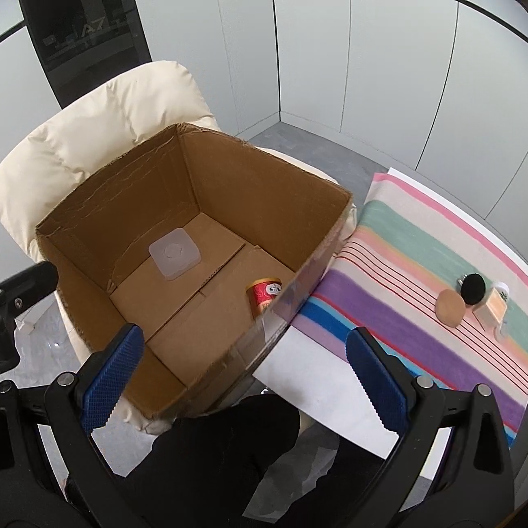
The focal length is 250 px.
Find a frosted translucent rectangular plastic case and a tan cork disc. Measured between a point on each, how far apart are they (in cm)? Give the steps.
Frosted translucent rectangular plastic case: pixel (175, 254), depth ≈ 43.9 cm
Tan cork disc: pixel (450, 305), depth ≈ 30.9 cm
Gap in the image plane ≈ 47.8 cm
Depth gap = 43.9 - 30.9 = 13.0 cm
Distance = √(gap in the image plane² + depth gap²) = √(47.8² + 13.0²) = 49.5 cm
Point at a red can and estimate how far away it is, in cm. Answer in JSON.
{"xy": [261, 292], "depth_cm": 36.2}
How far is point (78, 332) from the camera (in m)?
0.176
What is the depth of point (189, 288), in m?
0.430
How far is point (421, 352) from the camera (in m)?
0.291
